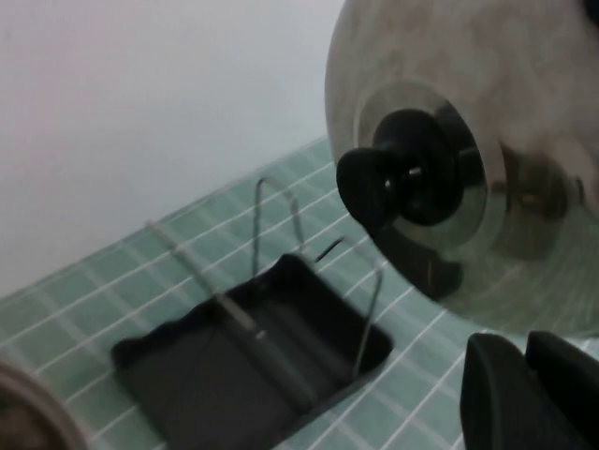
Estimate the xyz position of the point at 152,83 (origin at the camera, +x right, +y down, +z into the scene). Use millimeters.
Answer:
(-134, -139, 531)

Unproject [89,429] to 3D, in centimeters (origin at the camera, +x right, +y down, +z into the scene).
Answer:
(-16.3, 15.6, 45.2)

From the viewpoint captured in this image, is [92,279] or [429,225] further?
[92,279]

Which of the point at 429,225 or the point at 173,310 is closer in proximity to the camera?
the point at 429,225

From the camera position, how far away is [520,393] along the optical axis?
0.086 metres

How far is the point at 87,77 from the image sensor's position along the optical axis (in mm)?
478

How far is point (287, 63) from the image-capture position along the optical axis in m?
0.662

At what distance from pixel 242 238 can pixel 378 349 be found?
214 mm

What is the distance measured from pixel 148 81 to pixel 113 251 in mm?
192

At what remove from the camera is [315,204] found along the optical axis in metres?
0.725

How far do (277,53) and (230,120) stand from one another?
0.091 meters

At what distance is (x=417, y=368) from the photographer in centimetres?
53.7

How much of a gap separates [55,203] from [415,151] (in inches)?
15.73

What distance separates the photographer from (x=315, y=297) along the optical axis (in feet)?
1.898

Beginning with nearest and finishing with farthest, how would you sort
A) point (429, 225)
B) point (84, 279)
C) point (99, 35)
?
point (429, 225)
point (99, 35)
point (84, 279)

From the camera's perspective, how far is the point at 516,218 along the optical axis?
0.219 meters

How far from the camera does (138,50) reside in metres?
0.500

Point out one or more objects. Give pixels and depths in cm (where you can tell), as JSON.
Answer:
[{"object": "rack", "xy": [254, 367], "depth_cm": 51.8}, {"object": "lid", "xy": [524, 112]}]
